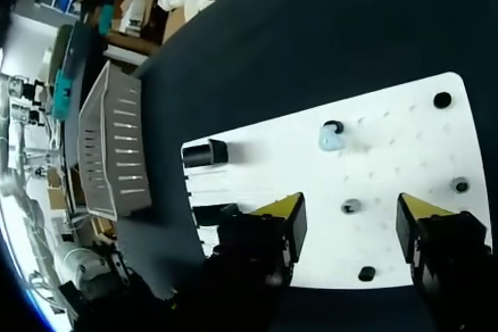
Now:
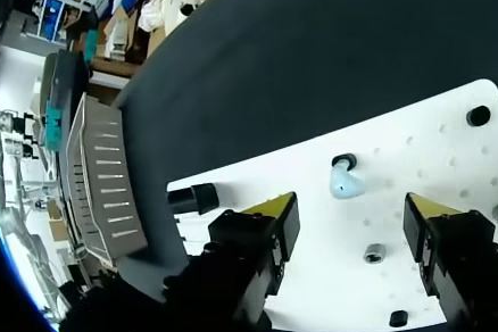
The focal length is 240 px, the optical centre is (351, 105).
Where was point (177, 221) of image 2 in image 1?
[187, 178]
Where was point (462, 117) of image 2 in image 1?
[430, 100]
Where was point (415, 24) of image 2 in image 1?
[401, 24]
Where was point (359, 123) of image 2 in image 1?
[348, 98]
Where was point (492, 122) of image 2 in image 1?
[455, 107]
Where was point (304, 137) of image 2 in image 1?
[302, 107]
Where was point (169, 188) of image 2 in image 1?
[185, 146]
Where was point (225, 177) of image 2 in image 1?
[235, 138]
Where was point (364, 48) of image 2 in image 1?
[358, 40]
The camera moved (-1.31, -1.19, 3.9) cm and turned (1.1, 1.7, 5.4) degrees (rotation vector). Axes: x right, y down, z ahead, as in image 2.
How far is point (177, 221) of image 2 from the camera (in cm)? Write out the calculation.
Match in image 1: (187, 178)
Lens distortion: too large to triangulate
Depth ≈ 18.1 cm
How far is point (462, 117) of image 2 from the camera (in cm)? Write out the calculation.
Match in image 1: (430, 100)
Lens distortion: too large to triangulate
Depth ≈ 12.7 cm
